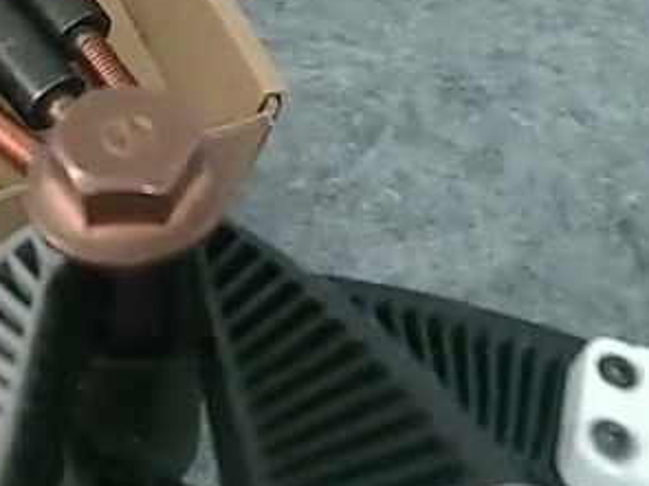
The z-distance from the camera to the copper bolt at column 126, row 194 is 109 millimeters.
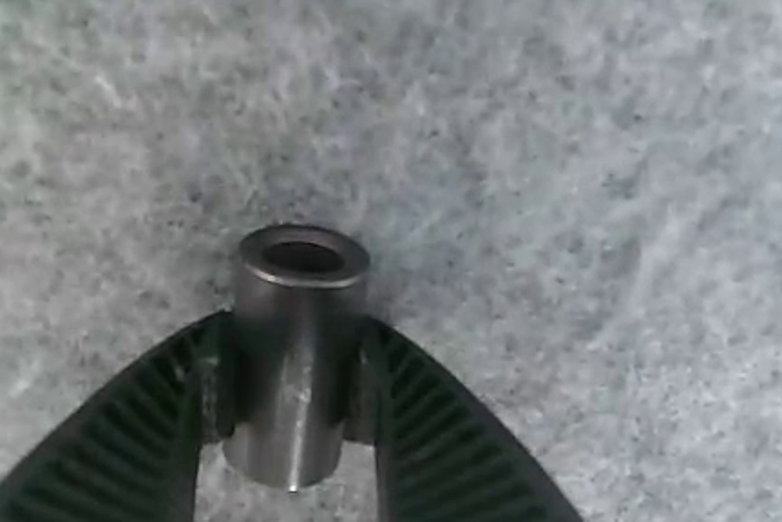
The z-distance from the camera to the dark metal sleeve at column 299, row 290 is 109 millimeters.
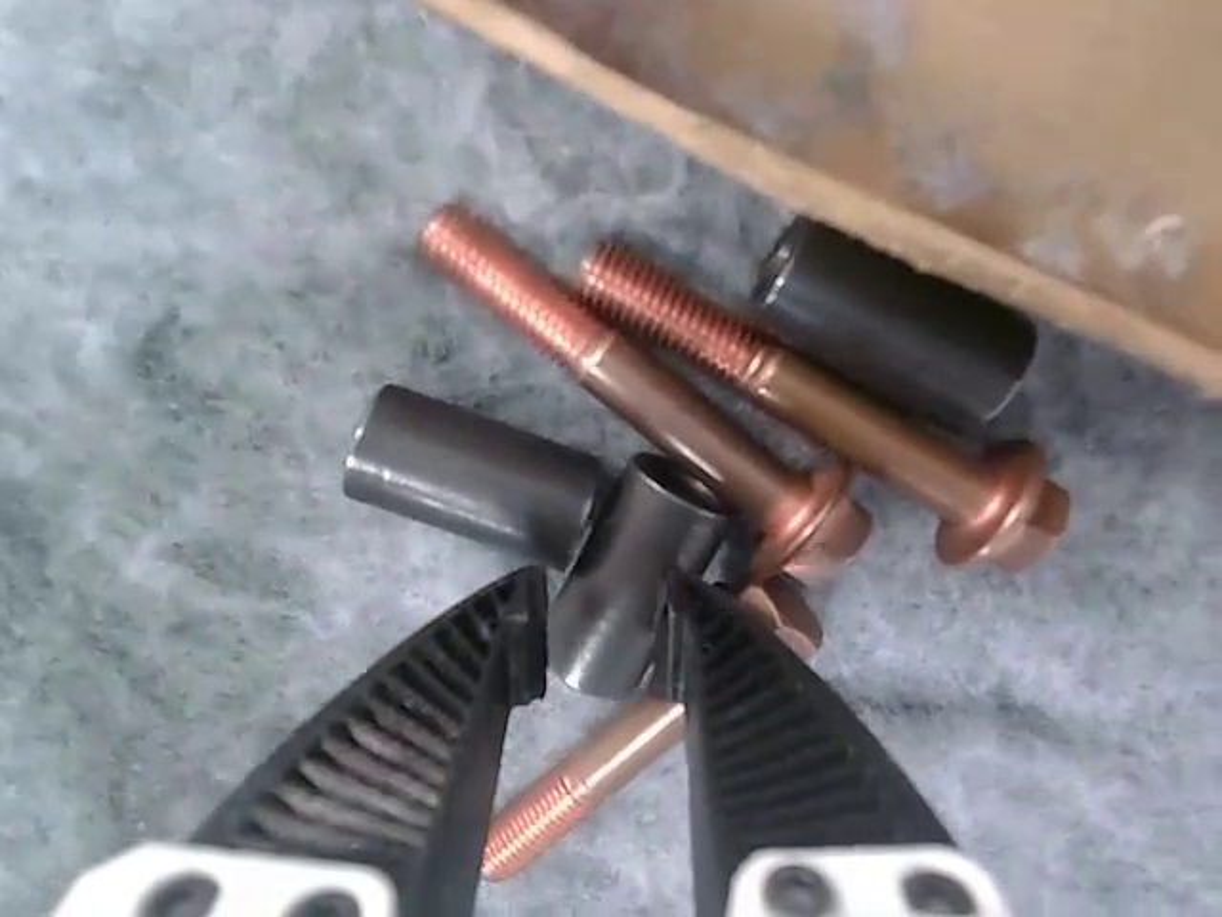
The z-distance from the camera to the copper-coloured hex-head bolt at column 1003, row 514 is 120 millimeters.
